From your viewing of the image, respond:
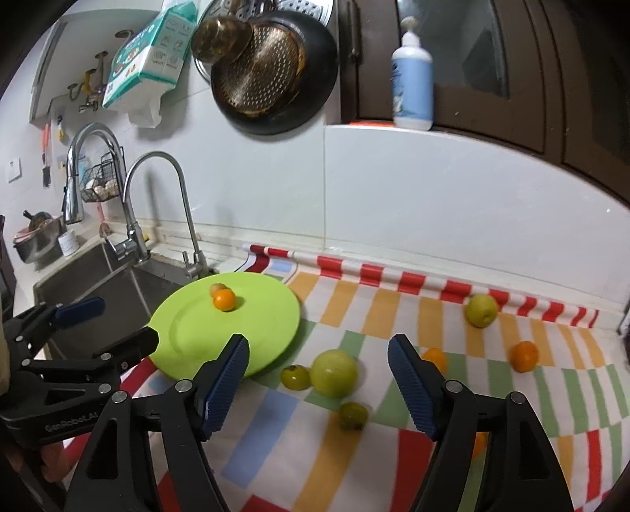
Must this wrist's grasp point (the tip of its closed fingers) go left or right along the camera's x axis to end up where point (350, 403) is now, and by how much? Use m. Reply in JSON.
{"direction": "right", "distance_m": 0.029}

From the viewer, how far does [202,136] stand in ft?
1.288

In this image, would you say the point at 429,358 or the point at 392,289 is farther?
the point at 392,289

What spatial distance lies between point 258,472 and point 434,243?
1.206ft

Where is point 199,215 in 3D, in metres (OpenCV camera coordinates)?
(-0.275, -0.130, 0.502)

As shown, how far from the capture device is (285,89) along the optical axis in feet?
0.861

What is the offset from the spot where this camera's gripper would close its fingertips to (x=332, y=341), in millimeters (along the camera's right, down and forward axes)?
(17, 50, 164)

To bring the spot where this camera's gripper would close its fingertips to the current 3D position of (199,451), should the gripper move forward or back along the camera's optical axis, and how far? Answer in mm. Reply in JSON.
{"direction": "back", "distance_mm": 84}

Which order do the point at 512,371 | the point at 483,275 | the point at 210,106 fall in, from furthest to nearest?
the point at 210,106
the point at 483,275
the point at 512,371

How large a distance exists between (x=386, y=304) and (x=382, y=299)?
0.045 ft

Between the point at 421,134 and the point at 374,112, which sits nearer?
the point at 421,134

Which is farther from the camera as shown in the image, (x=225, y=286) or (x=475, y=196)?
(x=225, y=286)

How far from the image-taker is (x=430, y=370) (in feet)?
0.268

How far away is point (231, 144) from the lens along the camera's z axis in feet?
1.251

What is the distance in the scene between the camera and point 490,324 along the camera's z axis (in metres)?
0.294

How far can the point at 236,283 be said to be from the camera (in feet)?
1.249

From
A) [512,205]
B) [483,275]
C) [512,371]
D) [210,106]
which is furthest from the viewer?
[210,106]

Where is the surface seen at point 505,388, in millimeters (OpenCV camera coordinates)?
(224, 140, 201)

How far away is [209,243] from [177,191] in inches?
6.38

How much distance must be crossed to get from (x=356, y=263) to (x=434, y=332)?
0.527 ft

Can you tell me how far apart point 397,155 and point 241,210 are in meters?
0.302

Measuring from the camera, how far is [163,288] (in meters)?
0.429

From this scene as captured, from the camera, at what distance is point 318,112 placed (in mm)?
305

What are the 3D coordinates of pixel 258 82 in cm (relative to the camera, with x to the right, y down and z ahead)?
(-8.6, -27.2, 26.4)

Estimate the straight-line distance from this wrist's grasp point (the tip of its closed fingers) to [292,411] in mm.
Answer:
133

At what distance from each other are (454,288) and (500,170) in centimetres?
19.1

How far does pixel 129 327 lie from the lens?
0.328 metres
